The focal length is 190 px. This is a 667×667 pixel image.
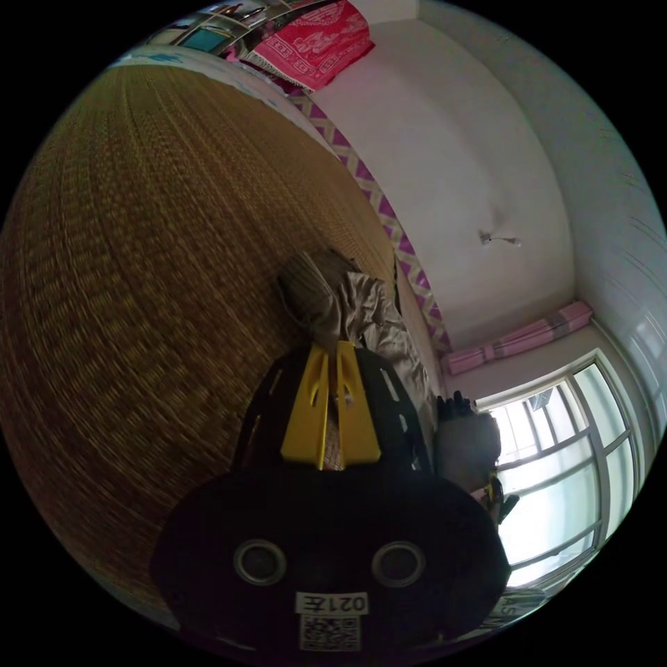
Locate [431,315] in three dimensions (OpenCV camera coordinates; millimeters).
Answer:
(1105, -289, 2142)

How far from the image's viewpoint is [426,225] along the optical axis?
1579 mm

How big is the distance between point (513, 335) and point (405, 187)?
195.2 centimetres

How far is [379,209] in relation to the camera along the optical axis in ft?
5.207

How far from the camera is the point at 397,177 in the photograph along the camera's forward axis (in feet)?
4.449

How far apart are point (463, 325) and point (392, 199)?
1.639 metres

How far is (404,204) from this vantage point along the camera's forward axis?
1509 millimetres

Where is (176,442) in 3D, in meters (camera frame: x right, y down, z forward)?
(-0.113, 0.071, 0.096)

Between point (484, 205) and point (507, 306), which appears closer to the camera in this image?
point (484, 205)

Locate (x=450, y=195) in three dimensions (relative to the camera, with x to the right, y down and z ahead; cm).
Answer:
(103.9, -133.4, 133.0)

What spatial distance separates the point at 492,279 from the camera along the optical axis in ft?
5.496

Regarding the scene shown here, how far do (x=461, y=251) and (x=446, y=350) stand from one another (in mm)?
1279

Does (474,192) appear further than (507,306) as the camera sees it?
No

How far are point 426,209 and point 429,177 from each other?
314 millimetres

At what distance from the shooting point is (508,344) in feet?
5.616

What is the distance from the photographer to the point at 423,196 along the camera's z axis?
55.74 inches

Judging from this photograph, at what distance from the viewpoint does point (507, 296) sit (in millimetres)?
1710

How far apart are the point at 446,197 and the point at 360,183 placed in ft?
2.647

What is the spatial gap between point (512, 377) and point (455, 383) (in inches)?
26.13

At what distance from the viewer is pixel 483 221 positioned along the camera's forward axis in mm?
1373
